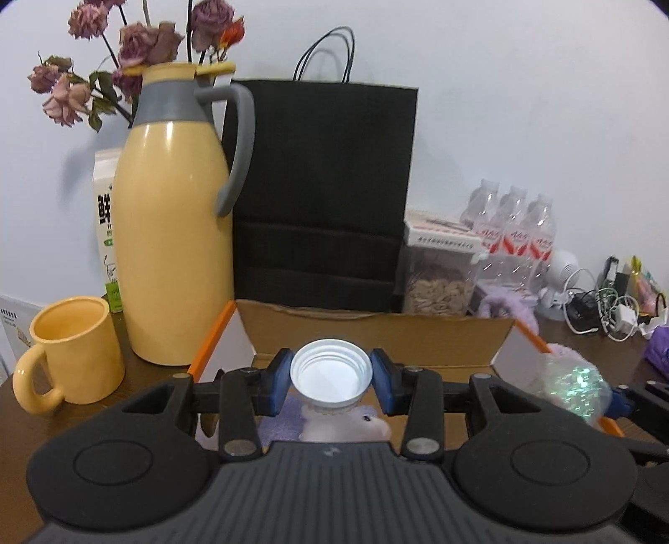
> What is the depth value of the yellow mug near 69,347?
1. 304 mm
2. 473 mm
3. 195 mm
3
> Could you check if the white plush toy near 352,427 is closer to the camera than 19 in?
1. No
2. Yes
2
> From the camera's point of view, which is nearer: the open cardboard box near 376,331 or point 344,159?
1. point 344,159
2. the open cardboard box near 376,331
2
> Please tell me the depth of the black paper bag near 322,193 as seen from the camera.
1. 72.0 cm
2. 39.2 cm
2
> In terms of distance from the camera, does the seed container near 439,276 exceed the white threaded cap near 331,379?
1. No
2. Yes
2
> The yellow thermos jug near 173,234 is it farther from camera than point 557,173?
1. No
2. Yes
1
